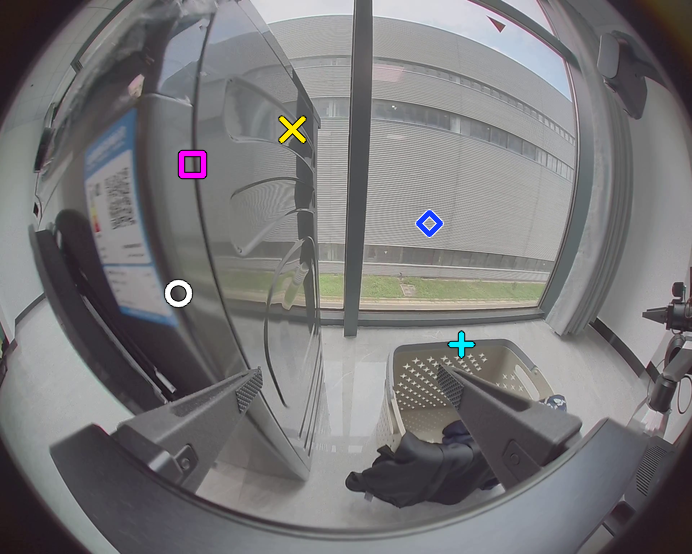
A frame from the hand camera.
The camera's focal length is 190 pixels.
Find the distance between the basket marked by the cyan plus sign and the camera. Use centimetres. About 41.2 cm.
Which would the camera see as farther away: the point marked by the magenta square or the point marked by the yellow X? The point marked by the yellow X.
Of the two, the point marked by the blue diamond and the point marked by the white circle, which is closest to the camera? The point marked by the white circle.
